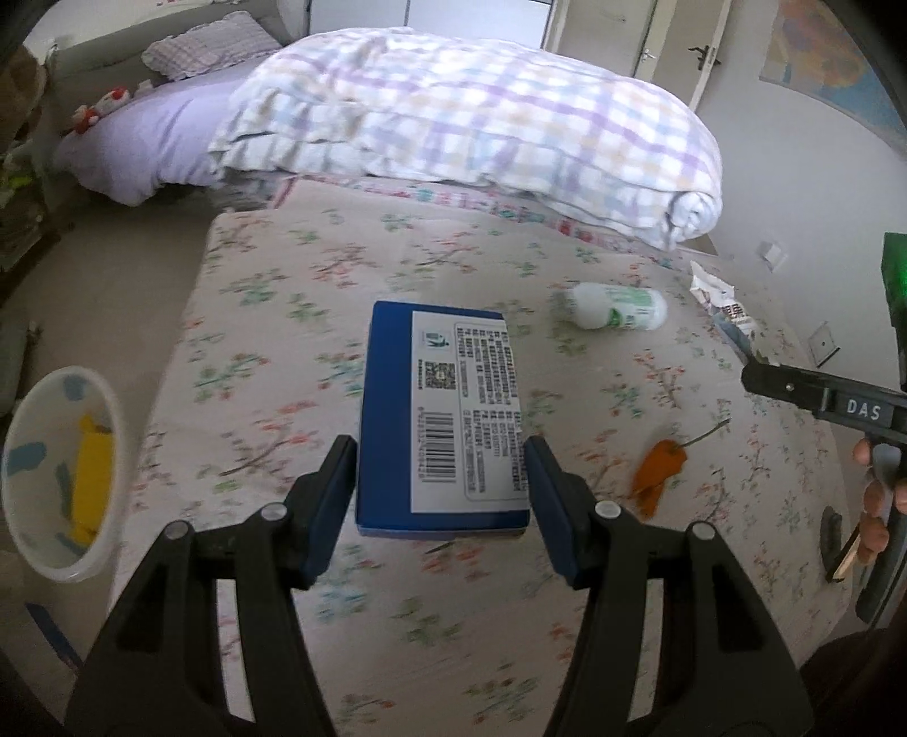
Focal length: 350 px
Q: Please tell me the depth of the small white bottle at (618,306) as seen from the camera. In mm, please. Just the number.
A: 253
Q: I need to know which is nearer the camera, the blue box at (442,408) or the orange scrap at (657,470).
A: blue box
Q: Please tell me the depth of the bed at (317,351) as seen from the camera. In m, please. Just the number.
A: 0.223
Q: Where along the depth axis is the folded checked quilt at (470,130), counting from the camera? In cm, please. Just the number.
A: 30.5
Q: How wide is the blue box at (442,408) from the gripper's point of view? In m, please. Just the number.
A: 0.057
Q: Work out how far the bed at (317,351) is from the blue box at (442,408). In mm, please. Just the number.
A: 134
